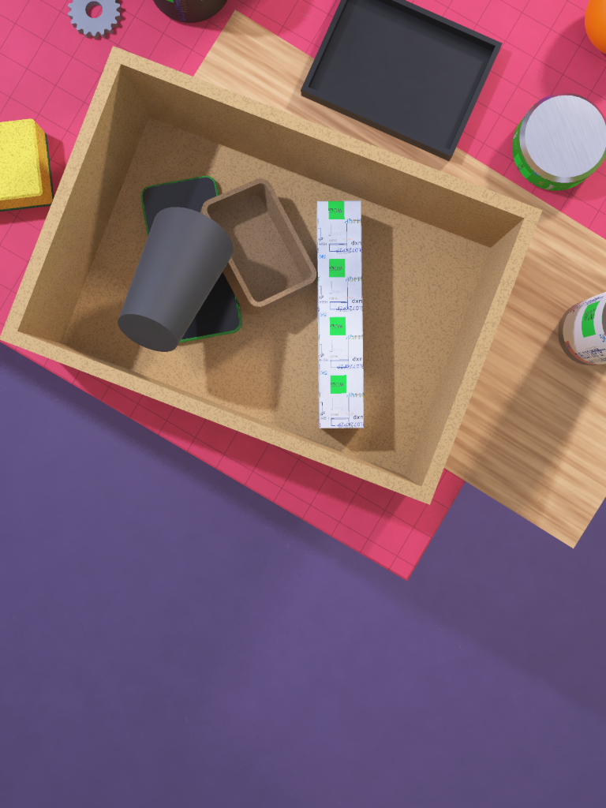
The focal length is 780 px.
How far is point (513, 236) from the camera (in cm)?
66.4
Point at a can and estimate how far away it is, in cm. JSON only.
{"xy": [559, 141], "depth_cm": 73.2}
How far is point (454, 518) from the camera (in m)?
1.509
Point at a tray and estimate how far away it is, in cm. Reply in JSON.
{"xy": [260, 247], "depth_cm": 75.1}
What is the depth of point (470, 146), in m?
0.767
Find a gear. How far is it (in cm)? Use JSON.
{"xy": [98, 23], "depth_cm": 76.1}
